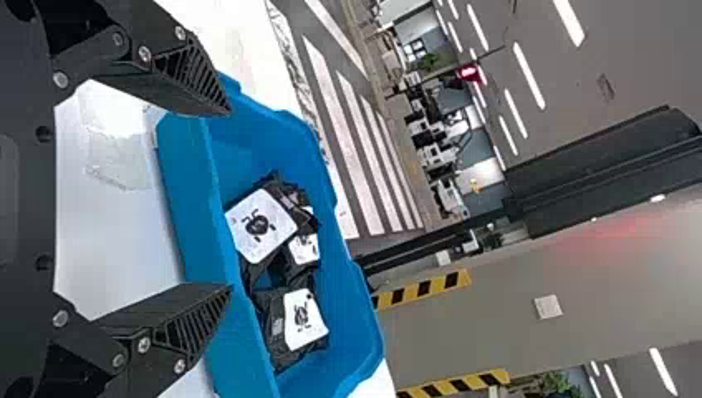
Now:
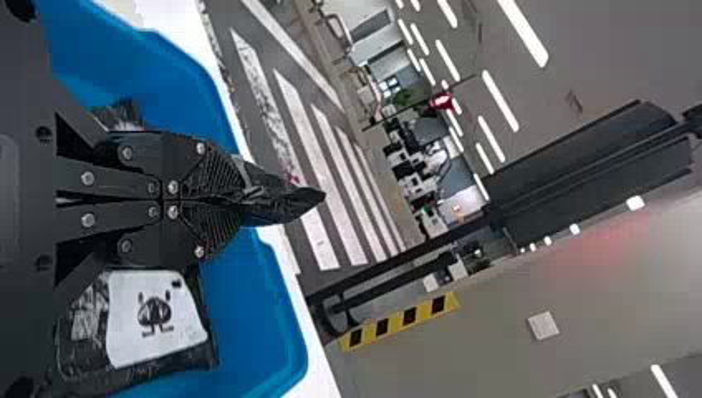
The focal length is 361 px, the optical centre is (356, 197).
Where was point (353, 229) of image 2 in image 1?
[372, 199]
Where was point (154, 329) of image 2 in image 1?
[302, 326]
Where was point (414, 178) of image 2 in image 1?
[433, 148]
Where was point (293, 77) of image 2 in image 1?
[321, 43]
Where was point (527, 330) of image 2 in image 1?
[532, 310]
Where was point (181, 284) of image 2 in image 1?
[310, 296]
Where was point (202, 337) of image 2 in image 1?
[325, 331]
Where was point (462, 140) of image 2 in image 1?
[485, 111]
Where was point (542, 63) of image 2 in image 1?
[577, 43]
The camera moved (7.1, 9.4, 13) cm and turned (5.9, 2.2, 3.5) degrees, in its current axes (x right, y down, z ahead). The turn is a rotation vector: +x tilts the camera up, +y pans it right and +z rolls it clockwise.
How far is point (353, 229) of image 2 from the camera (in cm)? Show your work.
In image 1: (372, 199)
Lens distortion: small
Corrected for the turn = (372, 199) rotated by (-5.9, -2.2, -3.5) degrees = (359, 236)
Shift in y = 236 - 229 = 7 px, too small to triangulate
Depth ≈ 384.8 cm
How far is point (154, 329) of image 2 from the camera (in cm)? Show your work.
In image 1: (302, 326)
Lens distortion: small
Corrected for the turn = (302, 326) rotated by (-5.9, -2.2, -3.5) degrees = (295, 374)
Shift in x = 295 - 154 = 141 px
Pixels from centre = 295 - 356 = -61 px
Depth = (focal length × move right - pixels from centre × move ahead) / shift = (361 × 7.1 - (-61) × 13) / 141 = (2563.1 - (-793)) / 141 = 3356.1 / 141 = 23.8 cm
